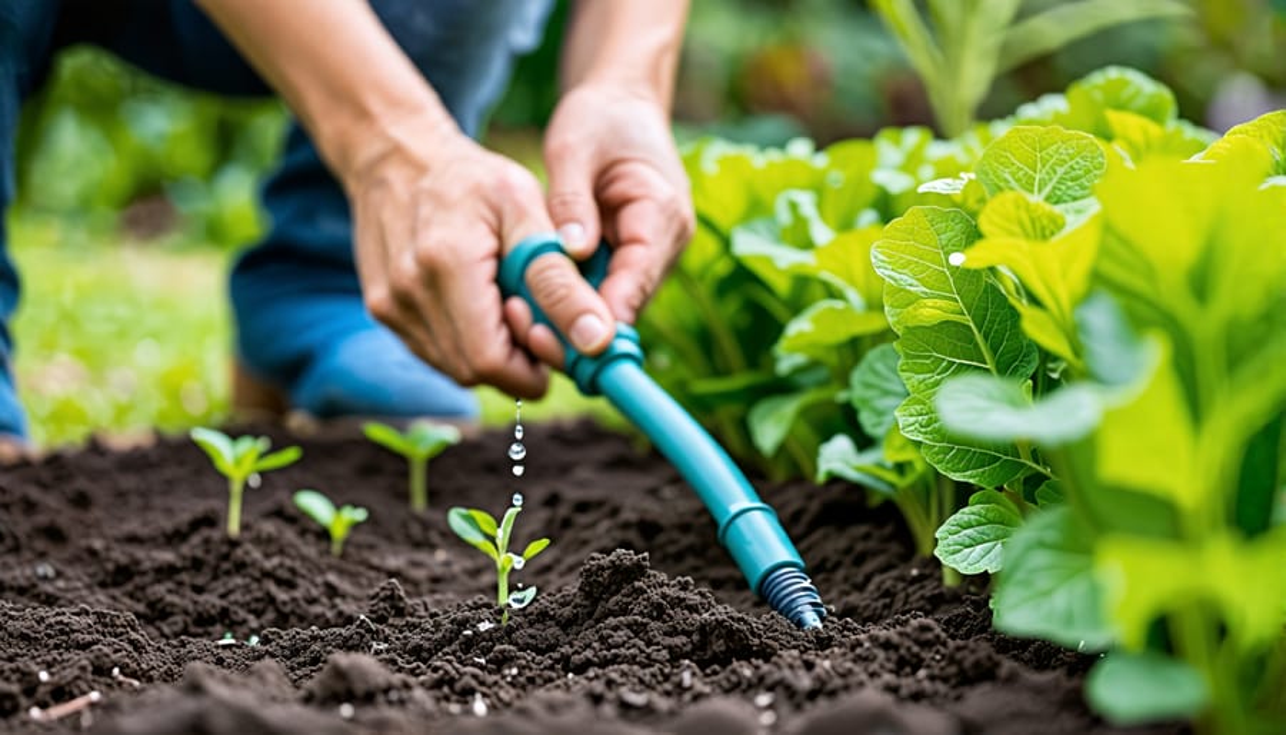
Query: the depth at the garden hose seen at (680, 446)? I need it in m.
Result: Depth: 1.088 m.
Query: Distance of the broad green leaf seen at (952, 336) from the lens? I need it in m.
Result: It's roughly 0.925 m from the lens.
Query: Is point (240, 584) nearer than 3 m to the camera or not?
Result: Yep.
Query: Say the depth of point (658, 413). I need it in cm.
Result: The depth is 111.6 cm.
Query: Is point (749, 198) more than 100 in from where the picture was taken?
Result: Nope.
